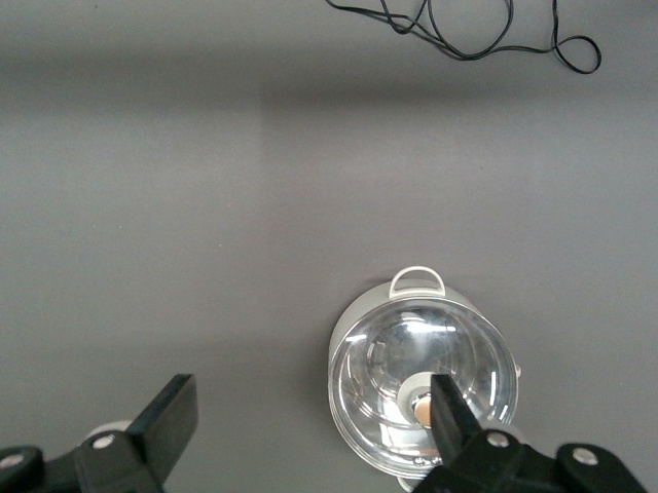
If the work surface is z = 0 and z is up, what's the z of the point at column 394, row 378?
It's 2.2 centimeters up.
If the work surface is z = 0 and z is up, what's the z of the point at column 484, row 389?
It's 7.9 centimeters up.
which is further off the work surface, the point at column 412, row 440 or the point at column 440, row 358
It's the point at column 412, row 440.
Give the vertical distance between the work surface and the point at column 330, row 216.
It's 0.0 centimeters up.
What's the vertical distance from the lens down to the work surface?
The camera is at 62.2 centimeters.
